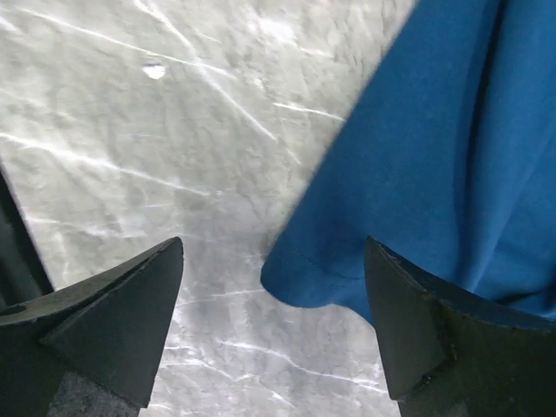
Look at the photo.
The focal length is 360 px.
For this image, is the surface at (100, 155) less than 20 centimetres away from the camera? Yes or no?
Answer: yes
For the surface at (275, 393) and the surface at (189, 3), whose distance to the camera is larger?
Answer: the surface at (275, 393)
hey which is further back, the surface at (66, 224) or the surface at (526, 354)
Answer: the surface at (66, 224)
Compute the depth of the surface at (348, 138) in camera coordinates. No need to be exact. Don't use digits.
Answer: fifteen centimetres
